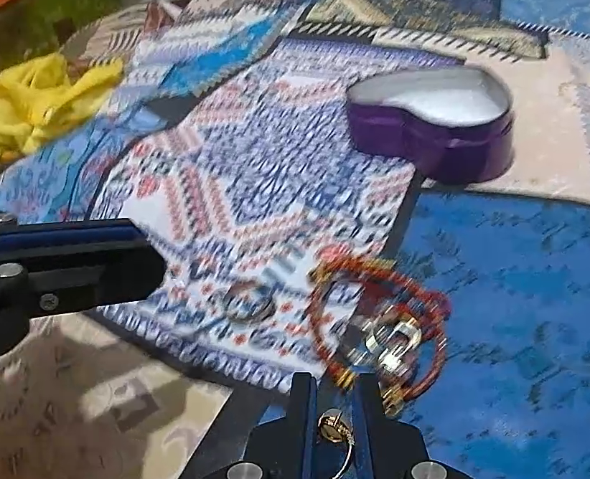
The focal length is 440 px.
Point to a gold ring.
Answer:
[337,433]

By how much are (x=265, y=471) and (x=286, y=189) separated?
186 millimetres

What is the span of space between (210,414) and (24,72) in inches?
30.16

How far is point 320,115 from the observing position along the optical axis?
305mm

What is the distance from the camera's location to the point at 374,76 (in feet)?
0.887

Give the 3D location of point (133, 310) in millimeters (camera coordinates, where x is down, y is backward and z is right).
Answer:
(29, -180, -69)

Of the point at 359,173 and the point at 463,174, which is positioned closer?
the point at 463,174

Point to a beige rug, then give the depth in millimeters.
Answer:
[54,415], 144 millimeters

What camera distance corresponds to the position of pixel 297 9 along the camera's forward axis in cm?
42.8

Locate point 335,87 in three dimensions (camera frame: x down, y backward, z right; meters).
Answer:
(-0.121, -0.337, 0.031)

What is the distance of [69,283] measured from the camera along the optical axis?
105mm

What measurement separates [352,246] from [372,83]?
0.124 meters

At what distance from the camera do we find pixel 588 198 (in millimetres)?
190

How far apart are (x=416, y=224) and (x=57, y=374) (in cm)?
17.4

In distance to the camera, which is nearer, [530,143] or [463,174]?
[463,174]

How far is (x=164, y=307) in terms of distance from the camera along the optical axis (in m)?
0.184

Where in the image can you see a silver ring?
[251, 304]

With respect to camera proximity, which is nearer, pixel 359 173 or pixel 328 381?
pixel 328 381

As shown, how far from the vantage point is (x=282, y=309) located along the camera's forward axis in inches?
7.06

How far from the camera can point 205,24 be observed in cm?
64.6
